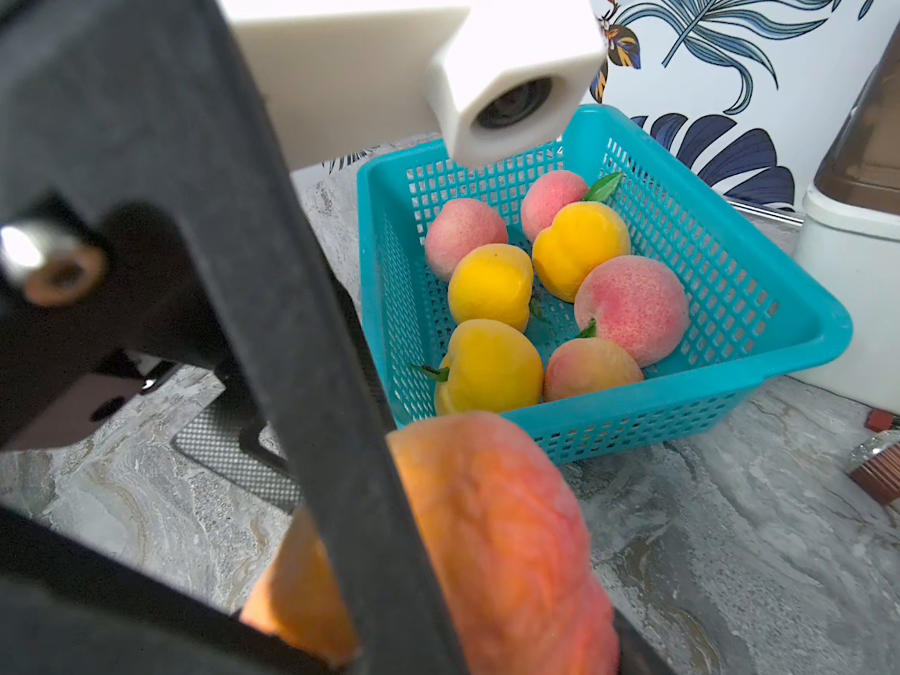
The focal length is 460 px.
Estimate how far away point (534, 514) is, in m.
0.082
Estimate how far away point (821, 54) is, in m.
0.400
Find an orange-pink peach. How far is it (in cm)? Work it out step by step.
Location: (630, 295)
Endpoints: (588, 276), (683, 334)
Apparent size = √((683 - 588)² + (334 - 276)²) = 111 px
Actual size ≈ 7.7 cm
Depth = focal length × actual size / apparent size = 460 × 7.7 / 111 = 31.9 cm
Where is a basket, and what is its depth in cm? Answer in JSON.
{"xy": [768, 326], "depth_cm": 28.0}
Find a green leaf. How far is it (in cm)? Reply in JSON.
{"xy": [607, 183], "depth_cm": 42.3}
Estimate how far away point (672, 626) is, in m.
0.258
